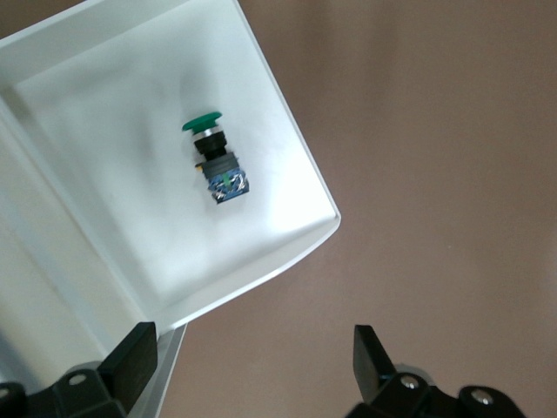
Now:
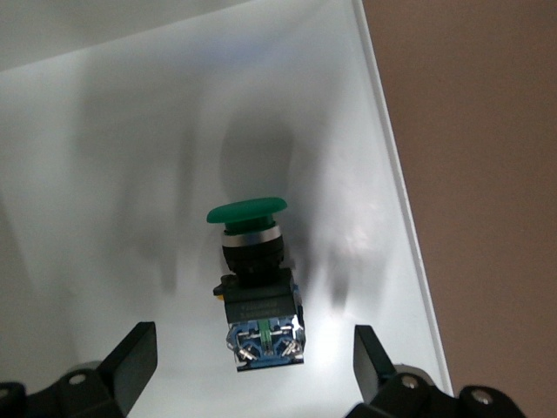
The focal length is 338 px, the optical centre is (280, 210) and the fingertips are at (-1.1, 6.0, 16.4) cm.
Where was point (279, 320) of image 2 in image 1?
[232, 171]
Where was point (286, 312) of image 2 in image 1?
[234, 166]
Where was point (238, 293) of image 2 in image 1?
[208, 163]
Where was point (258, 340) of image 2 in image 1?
[223, 185]
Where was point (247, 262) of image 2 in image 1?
[208, 145]
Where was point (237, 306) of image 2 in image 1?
[209, 170]
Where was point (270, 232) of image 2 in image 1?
[216, 128]
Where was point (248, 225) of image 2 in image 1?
[204, 127]
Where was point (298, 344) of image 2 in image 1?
[244, 183]
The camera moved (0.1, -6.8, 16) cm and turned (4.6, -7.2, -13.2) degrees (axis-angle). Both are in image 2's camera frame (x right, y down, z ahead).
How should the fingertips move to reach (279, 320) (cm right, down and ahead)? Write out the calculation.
Match in image 1: (232, 171)
Lens distortion: small
Corrected for the turn = (232, 171) rotated by (-4.6, 7.2, 13.2) degrees = (282, 193)
Shift in y = 193 − 320 = -127 px
Pixels from centre = 193 − 210 = -17 px
Depth = (focal length × move down − pixels from centre × move ahead) ÷ shift = (338 × (-6.8) − (-17) × 16) ÷ (-127) = (-2298.4 − (-272)) ÷ (-127) = -2026.4 ÷ (-127) = 16.0 cm
Right of the camera = (x − centre x) × depth ÷ focal length = (279 − 280) × 16.0 ÷ 338 = 0.0 cm
Down from the camera = (y − centre y) × depth ÷ focal length = (320 − 210) × 16.0 ÷ 338 = 5.2 cm
Offset = (right, down, depth) − fingertips = (0.0, 5.2, 16.0) − (-1.1, 6.0, 16.4) = (1.1, -0.8, -0.4) cm
If I closed now, would that point be between the fingertips? yes
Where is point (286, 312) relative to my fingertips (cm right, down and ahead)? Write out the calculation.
Match in image 1: (234, 166)
Lens distortion: small
Corrected for the turn = (234, 166) rotated by (-4.6, 7.2, 13.2) degrees = (285, 189)
Shift in y = 189 − 312 = -123 px
Pixels from centre = 189 − 210 = -21 px
Depth = (focal length × move down − pixels from centre × move ahead) ÷ shift = (338 × (-6.8) − (-21) × 16) ÷ (-123) = (-2298.4 − (-336)) ÷ (-123) = -1962.4 ÷ (-123) = 16.0 cm
Right of the camera = (x − centre x) × depth ÷ focal length = (286 − 280) × 16.0 ÷ 338 = 0.3 cm
Down from the camera = (y − centre y) × depth ÷ focal length = (312 − 210) × 16.0 ÷ 338 = 4.8 cm
Offset = (right, down, depth) − fingertips = (0.3, 4.8, 16.0) − (-1.1, 6.0, 16.4) = (1.4, -1.2, -0.4) cm
If I closed now, would that point be between the fingertips? maybe
